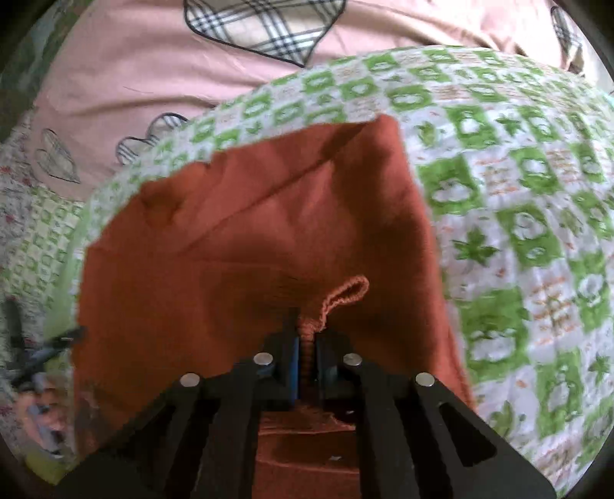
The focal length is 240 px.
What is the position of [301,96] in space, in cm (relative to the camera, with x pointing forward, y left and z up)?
(22.1, 0.4, 17.4)

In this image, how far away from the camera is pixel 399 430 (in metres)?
0.04

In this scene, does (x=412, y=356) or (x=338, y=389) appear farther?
(x=412, y=356)

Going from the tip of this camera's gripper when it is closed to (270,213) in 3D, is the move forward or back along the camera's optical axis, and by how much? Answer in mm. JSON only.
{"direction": "forward", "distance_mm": 31}

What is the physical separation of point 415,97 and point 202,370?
26.0cm

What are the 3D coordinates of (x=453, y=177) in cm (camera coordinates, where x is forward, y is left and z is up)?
(12.6, -9.7, 4.9)

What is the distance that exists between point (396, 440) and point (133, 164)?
1.585ft

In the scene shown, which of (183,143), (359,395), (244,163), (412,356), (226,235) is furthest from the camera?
(183,143)

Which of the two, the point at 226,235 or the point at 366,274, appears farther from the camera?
the point at 226,235

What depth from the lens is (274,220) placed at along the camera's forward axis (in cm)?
15.7

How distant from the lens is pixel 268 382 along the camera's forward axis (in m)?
0.07

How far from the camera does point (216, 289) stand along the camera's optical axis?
0.14 metres

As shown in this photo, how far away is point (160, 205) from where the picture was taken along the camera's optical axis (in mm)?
218

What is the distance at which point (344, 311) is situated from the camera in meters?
0.12

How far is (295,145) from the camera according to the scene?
174 millimetres

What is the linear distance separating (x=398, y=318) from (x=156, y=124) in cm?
43.1

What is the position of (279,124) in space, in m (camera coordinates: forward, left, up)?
(0.214, 0.025, 0.130)

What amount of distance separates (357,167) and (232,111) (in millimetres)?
220

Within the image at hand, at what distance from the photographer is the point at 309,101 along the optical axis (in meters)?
0.21

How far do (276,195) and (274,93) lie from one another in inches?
6.93

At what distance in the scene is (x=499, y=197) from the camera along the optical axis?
10.6 cm

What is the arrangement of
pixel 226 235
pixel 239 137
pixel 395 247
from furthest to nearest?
1. pixel 239 137
2. pixel 226 235
3. pixel 395 247

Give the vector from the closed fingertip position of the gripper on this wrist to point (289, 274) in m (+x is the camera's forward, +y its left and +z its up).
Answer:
(0.009, 0.010, 0.024)

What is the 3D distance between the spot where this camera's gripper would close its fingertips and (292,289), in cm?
1.8

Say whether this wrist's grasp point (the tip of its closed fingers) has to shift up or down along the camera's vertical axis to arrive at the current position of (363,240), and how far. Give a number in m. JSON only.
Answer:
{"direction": "up", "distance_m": 0.043}

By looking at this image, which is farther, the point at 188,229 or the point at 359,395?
the point at 188,229

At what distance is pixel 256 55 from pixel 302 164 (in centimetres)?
21.9
